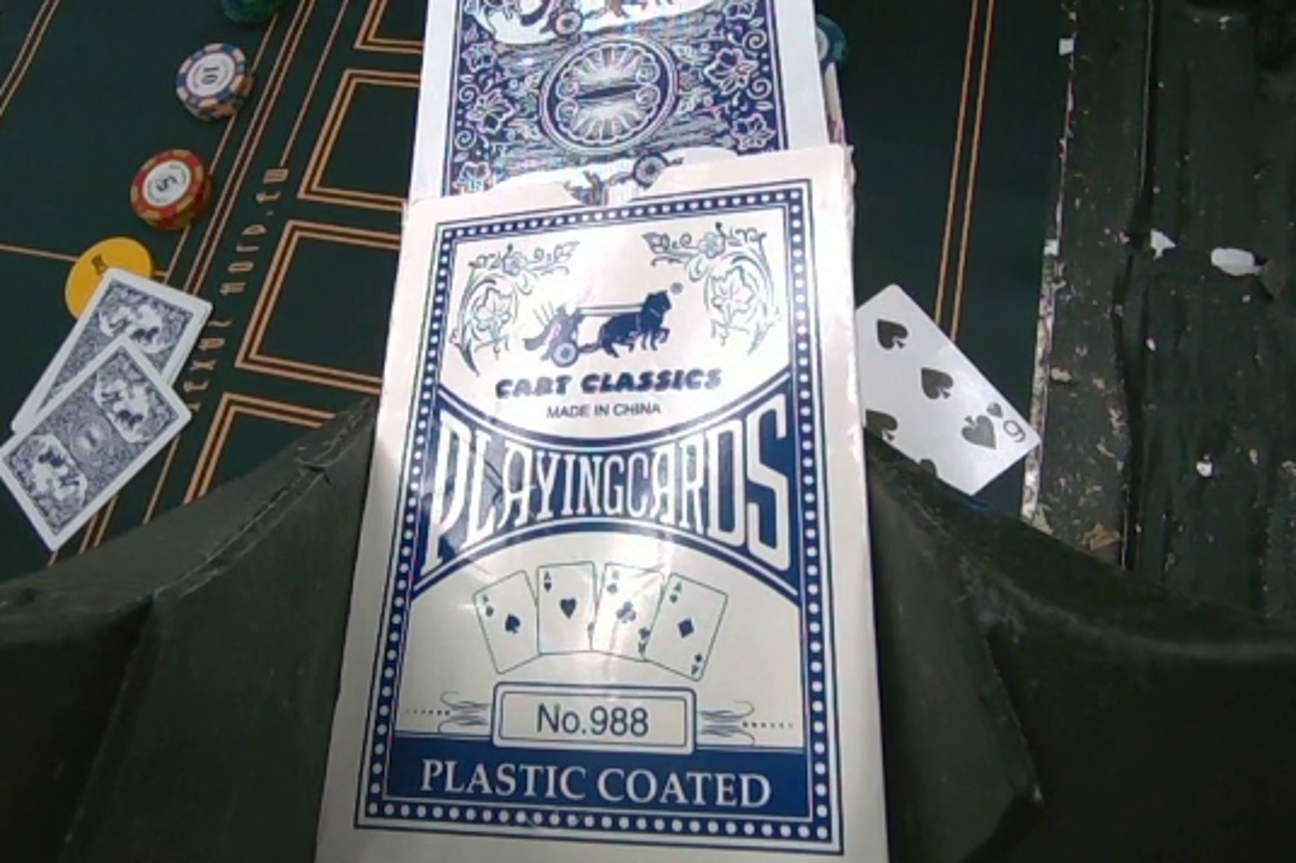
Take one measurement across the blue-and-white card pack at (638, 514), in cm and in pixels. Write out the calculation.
Physical span: about 6.2 cm
Endpoints: (366, 514), (864, 514)
Apparent span = 864 - 366 = 498 px
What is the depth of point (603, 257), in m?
0.130
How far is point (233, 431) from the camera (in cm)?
43.9
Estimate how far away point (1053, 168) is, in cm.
41.9
